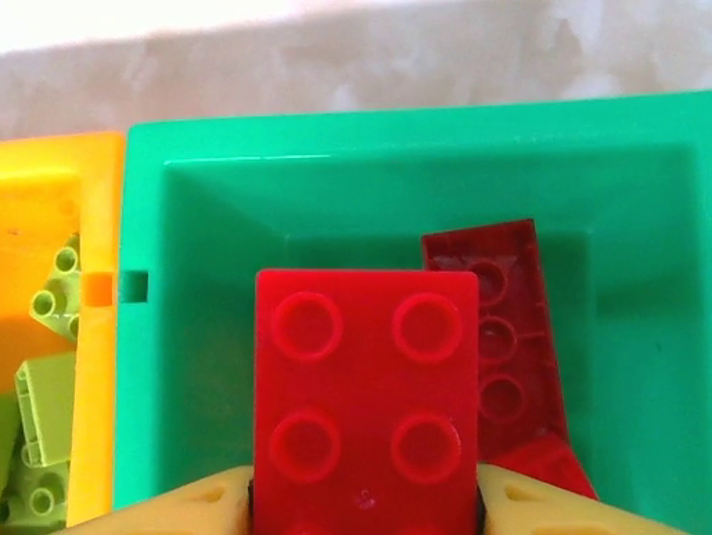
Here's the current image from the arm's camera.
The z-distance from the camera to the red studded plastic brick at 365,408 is 77 millimetres.
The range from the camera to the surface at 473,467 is 76 millimetres.
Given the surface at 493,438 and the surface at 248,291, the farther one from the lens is the surface at 248,291.
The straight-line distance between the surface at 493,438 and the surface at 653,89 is 123 millimetres.
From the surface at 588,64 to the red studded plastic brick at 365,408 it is 152 millimetres.
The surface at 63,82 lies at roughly 217 millimetres from the camera.
